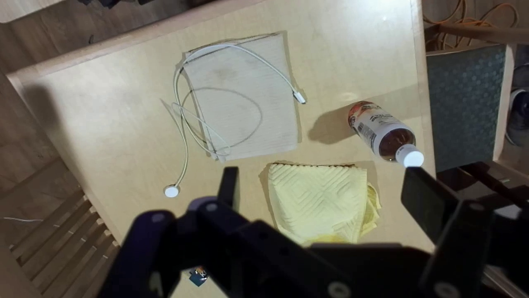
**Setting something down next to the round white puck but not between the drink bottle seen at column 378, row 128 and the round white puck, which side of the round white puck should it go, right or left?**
left

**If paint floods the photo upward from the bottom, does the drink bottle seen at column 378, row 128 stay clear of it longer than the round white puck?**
yes

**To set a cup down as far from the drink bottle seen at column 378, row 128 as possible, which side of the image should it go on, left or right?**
left

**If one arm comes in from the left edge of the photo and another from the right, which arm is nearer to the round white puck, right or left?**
left

